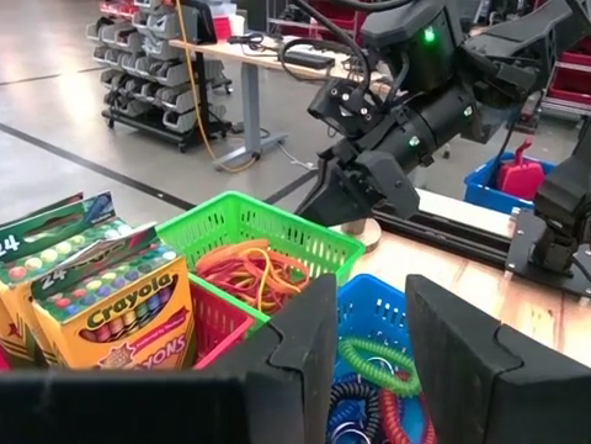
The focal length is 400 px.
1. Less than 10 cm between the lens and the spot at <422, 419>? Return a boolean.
False
